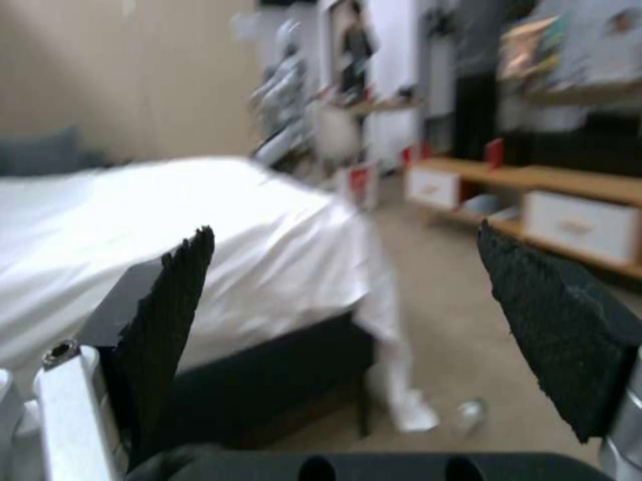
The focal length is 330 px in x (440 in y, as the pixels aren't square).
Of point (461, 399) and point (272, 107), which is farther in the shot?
point (272, 107)

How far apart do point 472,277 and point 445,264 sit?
0.195 metres

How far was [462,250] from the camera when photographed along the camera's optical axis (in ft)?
6.819

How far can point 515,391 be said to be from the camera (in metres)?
1.079

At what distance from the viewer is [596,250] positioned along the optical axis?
1.465m

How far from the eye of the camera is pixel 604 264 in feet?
4.732

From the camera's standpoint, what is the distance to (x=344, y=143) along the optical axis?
3040 mm

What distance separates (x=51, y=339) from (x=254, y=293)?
363mm

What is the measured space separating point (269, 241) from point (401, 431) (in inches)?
24.15

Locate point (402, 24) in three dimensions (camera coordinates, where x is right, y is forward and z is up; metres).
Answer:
(0.975, 3.948, 1.978)

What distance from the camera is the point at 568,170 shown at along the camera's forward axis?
1757mm

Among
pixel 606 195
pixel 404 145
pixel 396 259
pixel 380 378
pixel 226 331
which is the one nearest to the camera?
pixel 226 331

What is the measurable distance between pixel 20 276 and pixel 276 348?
0.497m

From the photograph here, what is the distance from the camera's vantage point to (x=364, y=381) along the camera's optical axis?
94.4 cm

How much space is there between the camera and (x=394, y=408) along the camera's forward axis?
1038mm

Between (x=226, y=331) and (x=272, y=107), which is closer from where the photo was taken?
(x=226, y=331)

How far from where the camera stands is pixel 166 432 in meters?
0.739

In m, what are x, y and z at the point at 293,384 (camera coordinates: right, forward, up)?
(-0.073, 0.839, -0.279)

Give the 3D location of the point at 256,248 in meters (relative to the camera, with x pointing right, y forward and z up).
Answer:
(-0.146, 0.723, -0.013)

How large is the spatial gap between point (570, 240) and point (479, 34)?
153.6 cm

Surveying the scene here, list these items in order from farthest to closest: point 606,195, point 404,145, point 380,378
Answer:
point 404,145 > point 606,195 > point 380,378

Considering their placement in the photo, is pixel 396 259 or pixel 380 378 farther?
pixel 396 259

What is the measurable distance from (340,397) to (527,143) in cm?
167.9
